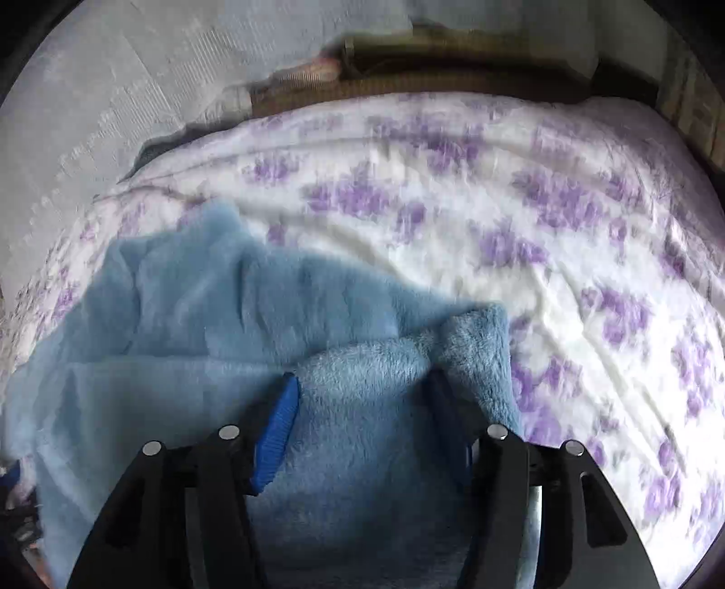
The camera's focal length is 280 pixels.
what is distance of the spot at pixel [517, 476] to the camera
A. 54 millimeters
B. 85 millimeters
A.
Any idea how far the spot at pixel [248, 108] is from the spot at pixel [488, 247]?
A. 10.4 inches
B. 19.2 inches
B.
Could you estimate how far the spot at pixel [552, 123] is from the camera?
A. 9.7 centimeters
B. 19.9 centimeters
B.
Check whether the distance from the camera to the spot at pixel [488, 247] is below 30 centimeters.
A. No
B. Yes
B.
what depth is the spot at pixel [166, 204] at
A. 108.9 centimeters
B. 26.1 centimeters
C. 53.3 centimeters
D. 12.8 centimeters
B.
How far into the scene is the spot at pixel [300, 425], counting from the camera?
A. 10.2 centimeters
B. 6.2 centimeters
A.
